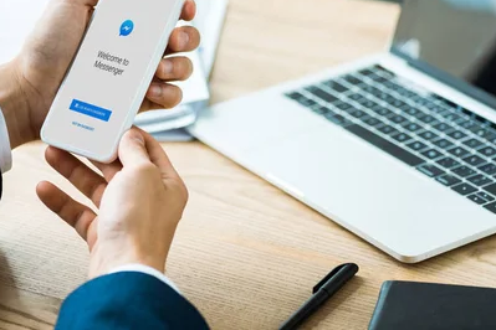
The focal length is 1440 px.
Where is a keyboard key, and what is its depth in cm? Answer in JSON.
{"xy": [385, 145], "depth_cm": 122.8}
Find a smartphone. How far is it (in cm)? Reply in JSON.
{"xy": [113, 67], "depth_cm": 117.3}
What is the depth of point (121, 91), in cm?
115.8
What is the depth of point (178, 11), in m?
1.185
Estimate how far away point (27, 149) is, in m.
1.243
